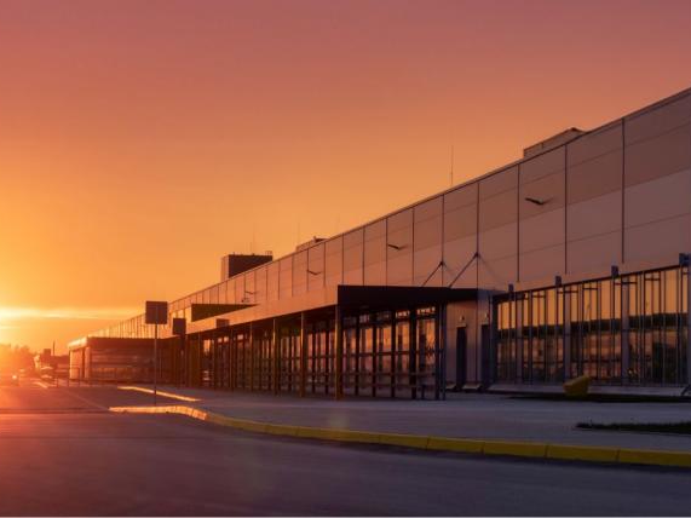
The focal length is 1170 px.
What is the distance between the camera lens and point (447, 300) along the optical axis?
40.9 metres

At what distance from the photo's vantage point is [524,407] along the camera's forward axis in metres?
31.5

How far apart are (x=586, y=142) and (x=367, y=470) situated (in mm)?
30437

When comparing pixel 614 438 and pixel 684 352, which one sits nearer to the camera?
pixel 614 438

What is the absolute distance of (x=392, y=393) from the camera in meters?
44.6

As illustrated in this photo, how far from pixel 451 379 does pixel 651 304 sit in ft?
49.1

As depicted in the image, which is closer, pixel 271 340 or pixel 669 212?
pixel 669 212

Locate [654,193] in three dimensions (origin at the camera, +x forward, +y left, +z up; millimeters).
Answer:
(37931, -9852, 2108)

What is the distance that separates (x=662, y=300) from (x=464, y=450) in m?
22.3

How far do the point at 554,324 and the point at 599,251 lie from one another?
4.26 metres

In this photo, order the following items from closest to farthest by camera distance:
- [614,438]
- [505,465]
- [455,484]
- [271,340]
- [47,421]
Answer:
[455,484]
[505,465]
[614,438]
[47,421]
[271,340]

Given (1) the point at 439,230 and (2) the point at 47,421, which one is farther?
(1) the point at 439,230

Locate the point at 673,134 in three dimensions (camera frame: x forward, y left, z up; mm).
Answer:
(37199, -10260, 3885)

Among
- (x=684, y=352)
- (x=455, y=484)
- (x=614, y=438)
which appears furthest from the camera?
(x=684, y=352)

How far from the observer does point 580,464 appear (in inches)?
589

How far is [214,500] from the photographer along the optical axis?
10.6 metres

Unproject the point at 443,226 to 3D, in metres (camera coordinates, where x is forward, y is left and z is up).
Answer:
(53.64, -4.46, 1.46)

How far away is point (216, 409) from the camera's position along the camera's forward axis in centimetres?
2726

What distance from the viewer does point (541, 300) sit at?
45.2 meters

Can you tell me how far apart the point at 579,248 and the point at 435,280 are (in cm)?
1280

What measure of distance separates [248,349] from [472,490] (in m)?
63.7

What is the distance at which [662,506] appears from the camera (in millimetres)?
10610

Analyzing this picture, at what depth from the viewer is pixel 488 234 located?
49169mm
